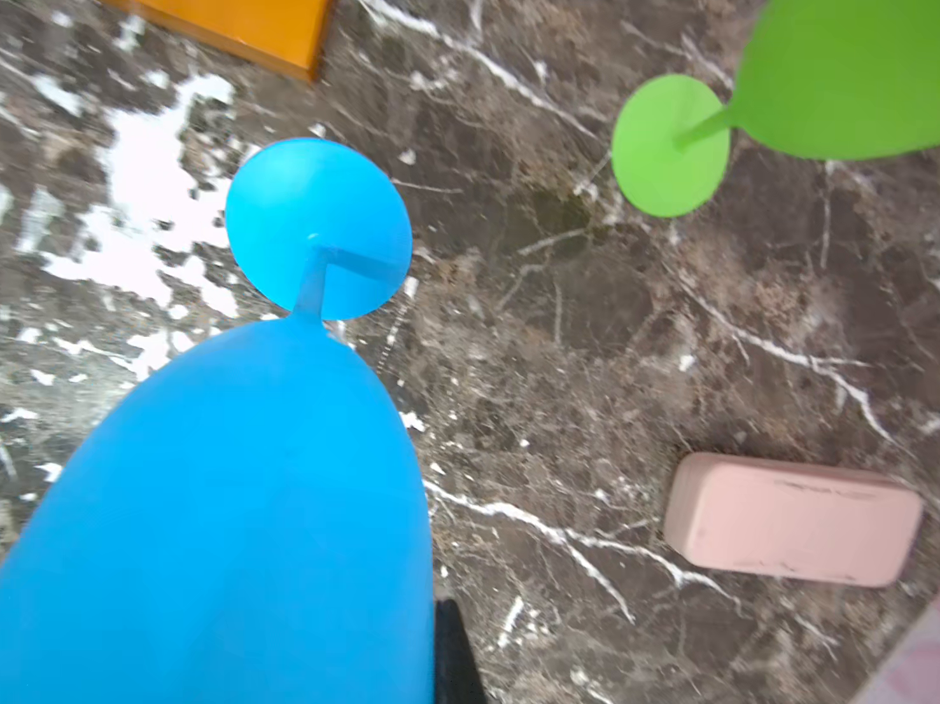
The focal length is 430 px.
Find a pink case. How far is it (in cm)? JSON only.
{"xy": [789, 521], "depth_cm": 27.7}
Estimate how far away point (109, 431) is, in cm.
6.2
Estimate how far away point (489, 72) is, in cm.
24.5
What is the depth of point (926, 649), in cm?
38.5
